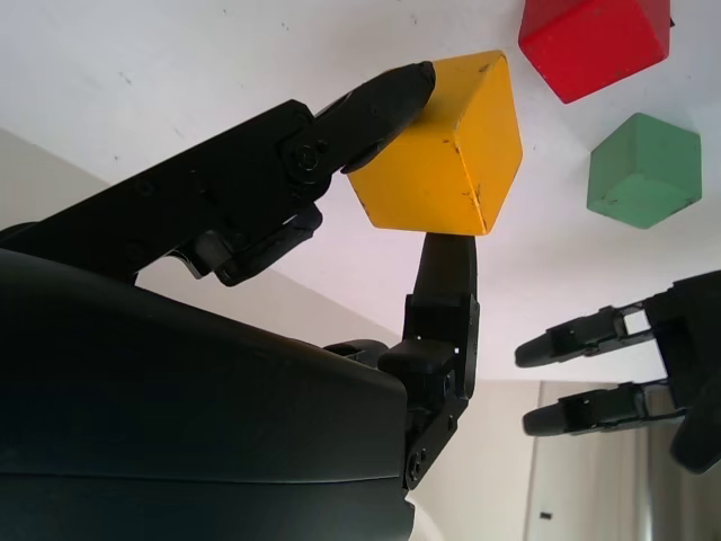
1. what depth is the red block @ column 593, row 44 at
7.8 inches
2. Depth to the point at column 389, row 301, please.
26.3 inches
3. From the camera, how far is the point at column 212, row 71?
13.3 inches
